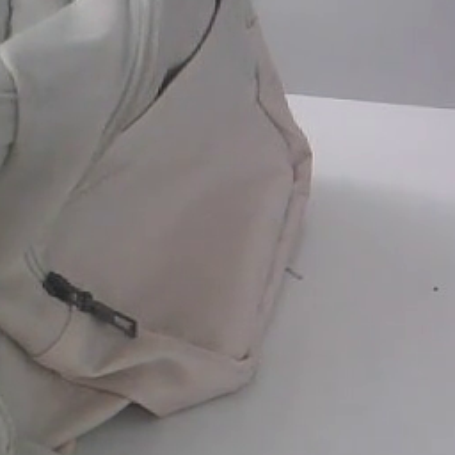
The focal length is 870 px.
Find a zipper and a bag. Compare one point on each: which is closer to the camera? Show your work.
Zipper: at (55, 285), depth ≈ 34.2 cm
Bag: at (45, 191), depth ≈ 27.6 cm
Depths: 27.6 < 34.2
Answer: bag
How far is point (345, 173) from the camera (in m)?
0.610
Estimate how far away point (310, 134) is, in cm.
66.3
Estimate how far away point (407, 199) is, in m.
0.579
